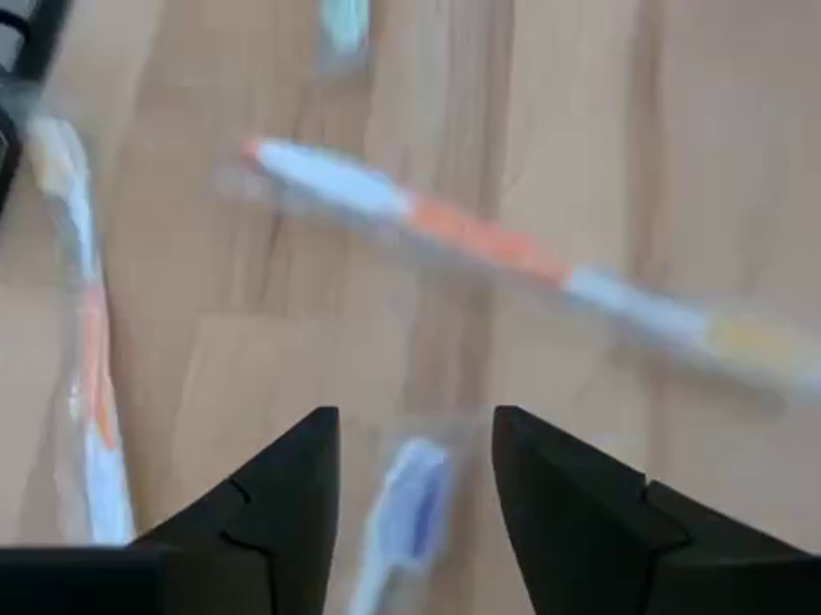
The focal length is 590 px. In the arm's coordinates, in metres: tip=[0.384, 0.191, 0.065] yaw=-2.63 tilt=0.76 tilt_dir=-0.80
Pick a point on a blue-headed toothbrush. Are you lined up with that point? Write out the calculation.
Blue-headed toothbrush: pixel (402, 525)
Where the gripper would land if lowered vertically: (444, 469)
Error right in the picture ≈ -0.013 m
Error up in the picture ≈ -0.015 m
Picture right, in the arm's axes = (cos(yaw), sin(yaw)) = (cos(-2.63), sin(-2.63)) = (-0.872, -0.490)
Picture up, in the arm's axes = (-sin(yaw), cos(yaw)) = (0.490, -0.872)
Move = error right * picture right + error up * picture up = -0.013 * (-0.872, -0.490) + (-0.015) * (0.490, -0.872) = (0.004, 0.019) m
Target = tip + move = (0.384, 0.191) + (0.004, 0.019) = (0.388, 0.210) m
Distance to move = sqrt(0.004^2 + 0.019^2) = 0.019 m
Lined up (within 0.02 m)? 0.019 < 0.02, so yes
